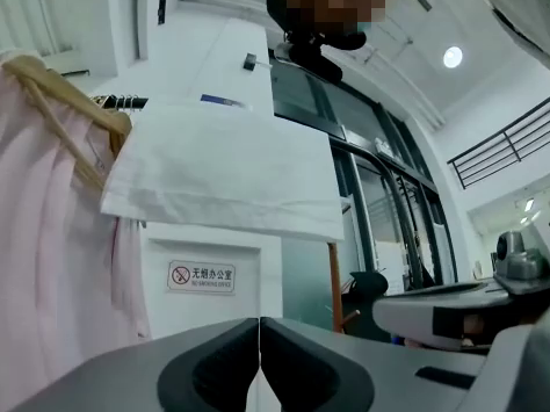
Any idea how wide the no-smoking sign is in centimetres? Reply in plain English. -> From the image, the width of the no-smoking sign is estimated at 11.3cm.
Can you estimate how long the no-smoking sign is in centimetres? Reply in plain English. -> Physically, the no-smoking sign is about 24.7cm in length.
Between the no-smoking sign and the white cloth, which is further from where the shot was taken? Reply in plain English. -> Measured from the camera, the farther of the white cloth and the no-smoking sign is the no-smoking sign.
